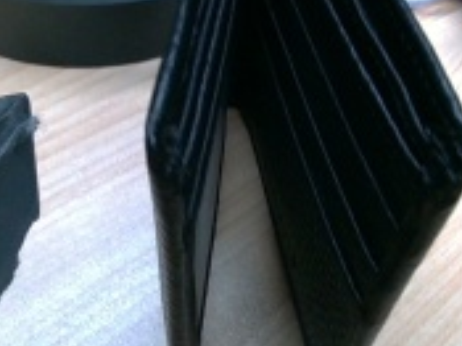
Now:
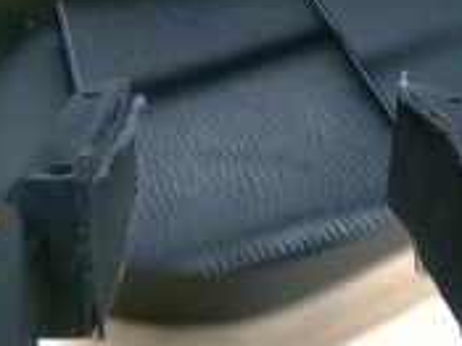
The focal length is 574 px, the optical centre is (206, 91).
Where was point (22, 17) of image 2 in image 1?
out of view
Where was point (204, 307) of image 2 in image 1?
[110, 47]
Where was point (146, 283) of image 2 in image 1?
[70, 23]
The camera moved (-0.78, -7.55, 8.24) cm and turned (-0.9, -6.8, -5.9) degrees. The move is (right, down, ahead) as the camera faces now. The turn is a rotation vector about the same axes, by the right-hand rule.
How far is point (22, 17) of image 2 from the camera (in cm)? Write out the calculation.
In image 1: out of view, so can't triangulate
Depth ≈ 21.7 cm
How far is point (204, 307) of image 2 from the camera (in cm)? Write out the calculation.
In image 1: (110, 47)
Lens distortion: small
Corrected for the turn = (110, 47) rotated by (0.9, 6.8, 5.9) degrees = (184, 32)
Shift in y = 32 - 307 = -275 px
Pixels from centre = 32 - 91 = -59 px
Depth = (focal length · move down - pixels from centre · move ahead) / shift = (574 · (-7.55) - (-59) · 8.24) / (-275) = (-4333.7 - (-486.16)) / (-275) = -3847.54 / (-275) = 14.0 cm
